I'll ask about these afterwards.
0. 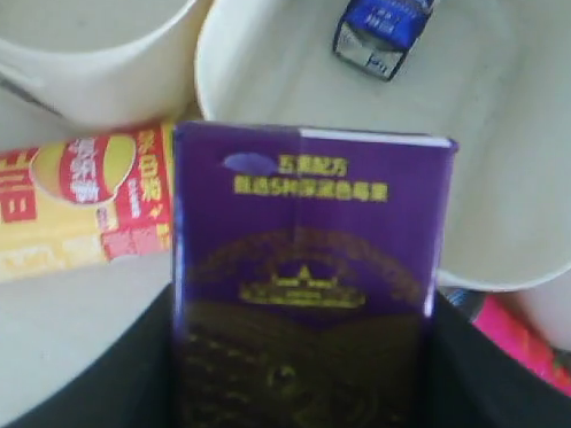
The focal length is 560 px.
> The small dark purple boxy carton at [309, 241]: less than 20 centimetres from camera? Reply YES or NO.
YES
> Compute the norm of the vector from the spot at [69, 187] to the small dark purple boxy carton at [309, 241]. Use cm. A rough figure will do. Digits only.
22
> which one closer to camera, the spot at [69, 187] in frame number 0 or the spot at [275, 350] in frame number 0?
spot at [275, 350] in frame number 0
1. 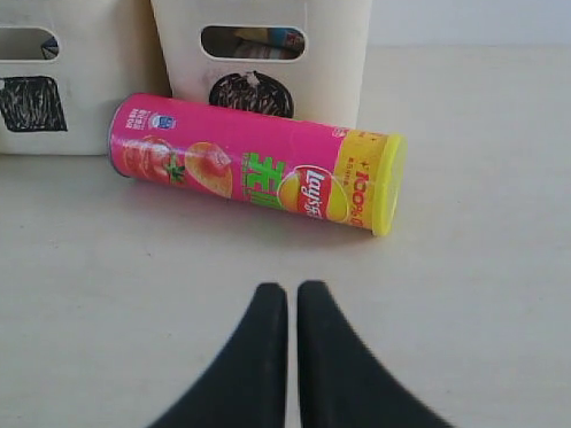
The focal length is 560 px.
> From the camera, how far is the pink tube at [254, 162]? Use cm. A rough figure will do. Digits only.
38
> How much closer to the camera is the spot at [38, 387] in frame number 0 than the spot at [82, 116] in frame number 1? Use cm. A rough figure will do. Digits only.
13
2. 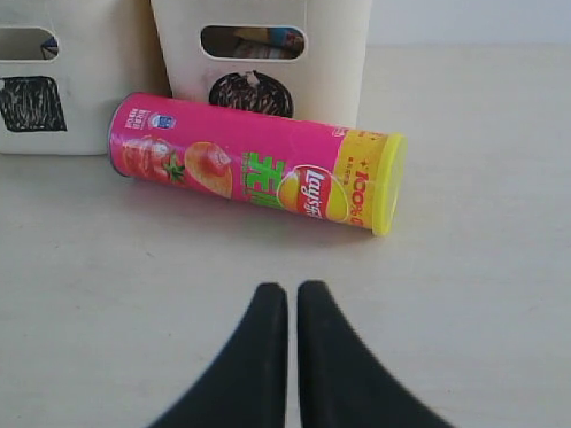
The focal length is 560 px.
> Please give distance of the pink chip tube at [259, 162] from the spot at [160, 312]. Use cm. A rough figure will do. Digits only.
11
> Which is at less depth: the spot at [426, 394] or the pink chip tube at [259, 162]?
spot at [426, 394]
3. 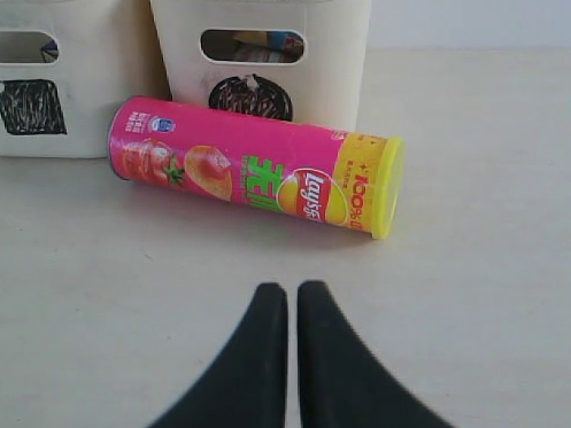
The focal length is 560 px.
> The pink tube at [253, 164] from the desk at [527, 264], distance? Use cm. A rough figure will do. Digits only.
19
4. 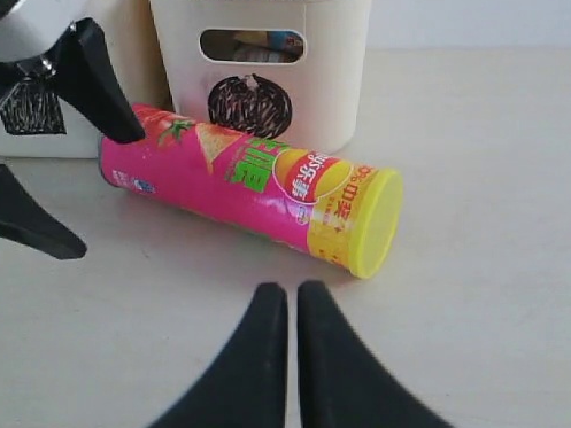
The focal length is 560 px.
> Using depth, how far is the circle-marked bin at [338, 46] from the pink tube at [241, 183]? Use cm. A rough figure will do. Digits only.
13
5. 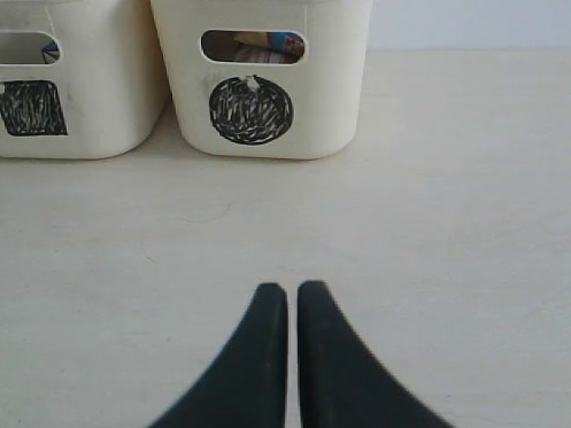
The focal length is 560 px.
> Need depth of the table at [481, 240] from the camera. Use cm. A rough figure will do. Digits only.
40
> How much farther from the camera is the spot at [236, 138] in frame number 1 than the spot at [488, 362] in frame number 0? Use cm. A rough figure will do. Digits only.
30
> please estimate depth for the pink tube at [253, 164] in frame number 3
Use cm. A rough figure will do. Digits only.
38
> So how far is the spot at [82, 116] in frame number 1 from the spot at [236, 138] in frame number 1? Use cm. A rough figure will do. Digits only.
14
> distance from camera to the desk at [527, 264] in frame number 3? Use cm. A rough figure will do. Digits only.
38
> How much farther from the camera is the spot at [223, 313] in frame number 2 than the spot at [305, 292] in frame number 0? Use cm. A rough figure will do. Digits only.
26
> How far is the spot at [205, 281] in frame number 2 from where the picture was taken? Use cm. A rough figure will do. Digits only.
37
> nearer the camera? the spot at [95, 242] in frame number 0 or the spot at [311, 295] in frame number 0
spot at [311, 295] in frame number 0
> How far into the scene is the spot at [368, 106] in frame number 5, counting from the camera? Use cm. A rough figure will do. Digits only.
55
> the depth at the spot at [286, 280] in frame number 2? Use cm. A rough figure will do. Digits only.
37
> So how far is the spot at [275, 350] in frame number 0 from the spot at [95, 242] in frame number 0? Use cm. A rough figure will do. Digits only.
21
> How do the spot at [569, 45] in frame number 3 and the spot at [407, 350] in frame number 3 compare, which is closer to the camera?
spot at [407, 350] in frame number 3
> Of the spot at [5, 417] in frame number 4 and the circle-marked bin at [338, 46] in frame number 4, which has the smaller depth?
spot at [5, 417] in frame number 4
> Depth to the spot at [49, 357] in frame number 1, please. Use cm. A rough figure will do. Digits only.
33
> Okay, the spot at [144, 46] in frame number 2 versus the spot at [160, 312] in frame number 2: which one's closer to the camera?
spot at [160, 312] in frame number 2
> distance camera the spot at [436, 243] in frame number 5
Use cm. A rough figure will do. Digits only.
40
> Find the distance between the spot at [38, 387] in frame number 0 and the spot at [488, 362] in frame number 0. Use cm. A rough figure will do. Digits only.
30
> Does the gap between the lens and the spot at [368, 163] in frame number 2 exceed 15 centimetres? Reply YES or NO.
YES
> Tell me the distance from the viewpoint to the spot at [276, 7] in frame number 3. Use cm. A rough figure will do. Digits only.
37
